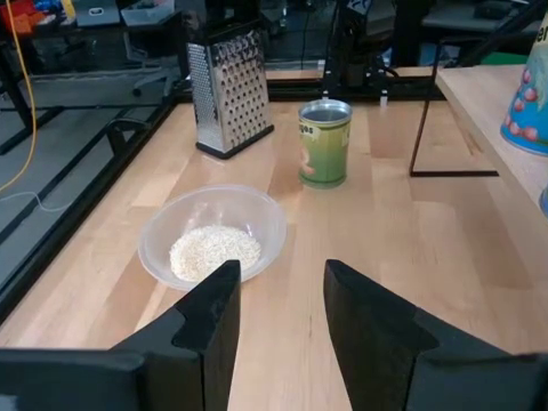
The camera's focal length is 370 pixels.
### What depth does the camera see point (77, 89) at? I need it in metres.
3.324 metres

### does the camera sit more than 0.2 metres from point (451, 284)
yes

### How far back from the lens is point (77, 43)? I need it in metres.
3.421 metres

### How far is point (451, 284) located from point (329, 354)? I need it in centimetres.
14.6 centimetres

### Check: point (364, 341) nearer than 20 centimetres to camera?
yes

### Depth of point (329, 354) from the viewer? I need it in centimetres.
32.5 centimetres

